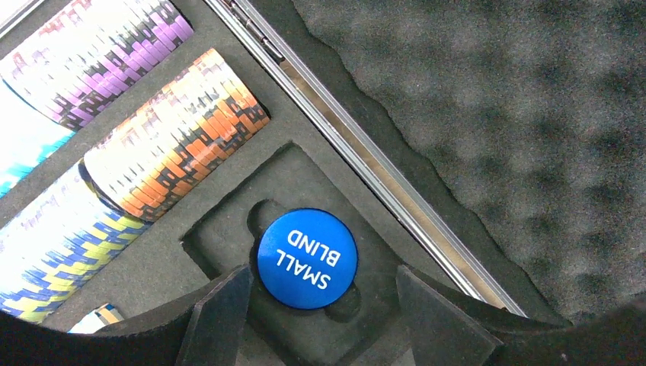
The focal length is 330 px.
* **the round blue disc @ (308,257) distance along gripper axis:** 0.8 centimeters
